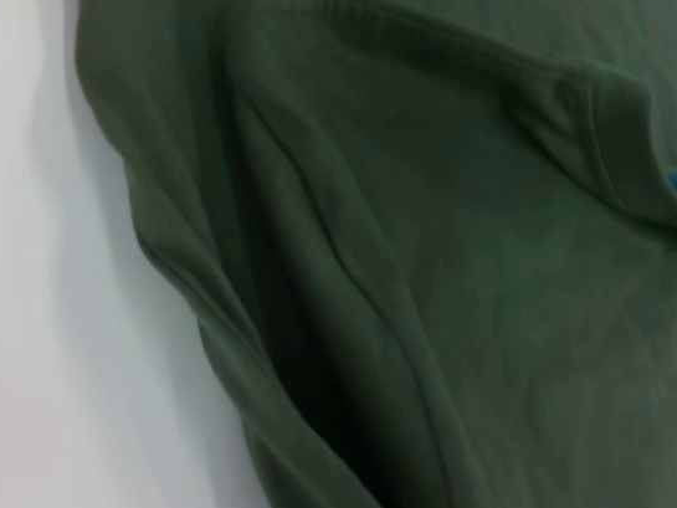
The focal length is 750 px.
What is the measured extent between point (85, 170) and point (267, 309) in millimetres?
68

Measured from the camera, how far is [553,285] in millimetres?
301

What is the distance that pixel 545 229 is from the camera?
12.36 inches

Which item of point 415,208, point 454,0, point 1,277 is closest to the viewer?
point 1,277

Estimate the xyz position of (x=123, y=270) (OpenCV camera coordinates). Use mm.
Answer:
(-62, 5, 216)

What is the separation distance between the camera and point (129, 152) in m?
0.22

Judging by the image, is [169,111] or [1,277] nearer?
[1,277]

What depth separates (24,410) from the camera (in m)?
0.19

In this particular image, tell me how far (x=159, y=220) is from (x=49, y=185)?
3.3cm

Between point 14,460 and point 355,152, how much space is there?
15.2cm

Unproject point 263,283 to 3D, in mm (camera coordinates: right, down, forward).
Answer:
(-23, 9, 232)

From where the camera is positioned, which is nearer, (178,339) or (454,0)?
(178,339)

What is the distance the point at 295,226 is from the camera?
23.6cm

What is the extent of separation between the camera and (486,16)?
350 millimetres

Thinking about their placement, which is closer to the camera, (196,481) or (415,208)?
(196,481)

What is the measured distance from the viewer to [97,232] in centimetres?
21.6

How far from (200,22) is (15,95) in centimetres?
6.9

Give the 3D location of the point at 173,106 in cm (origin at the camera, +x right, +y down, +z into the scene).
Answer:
(-5.2, -4.7, 23.8)

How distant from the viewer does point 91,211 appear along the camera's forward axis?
0.715 feet

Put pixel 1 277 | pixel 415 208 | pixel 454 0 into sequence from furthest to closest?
pixel 454 0 → pixel 415 208 → pixel 1 277

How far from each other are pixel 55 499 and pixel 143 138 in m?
0.10

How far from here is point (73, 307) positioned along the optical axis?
0.20 meters
